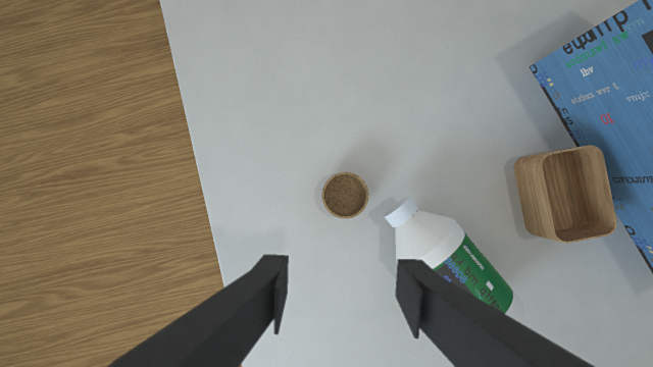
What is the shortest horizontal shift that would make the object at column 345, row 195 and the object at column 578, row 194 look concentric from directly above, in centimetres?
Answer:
20.7 cm
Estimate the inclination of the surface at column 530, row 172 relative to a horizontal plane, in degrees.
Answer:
90°
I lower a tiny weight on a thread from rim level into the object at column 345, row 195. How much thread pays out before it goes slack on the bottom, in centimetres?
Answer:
1.9 cm
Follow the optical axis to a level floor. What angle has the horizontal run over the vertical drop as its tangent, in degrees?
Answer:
2°
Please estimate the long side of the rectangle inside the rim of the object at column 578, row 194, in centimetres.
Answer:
7.9 cm
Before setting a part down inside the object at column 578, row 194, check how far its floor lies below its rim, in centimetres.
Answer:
4.5 cm
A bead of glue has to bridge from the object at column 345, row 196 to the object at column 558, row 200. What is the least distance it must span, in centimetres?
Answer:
15.3 cm
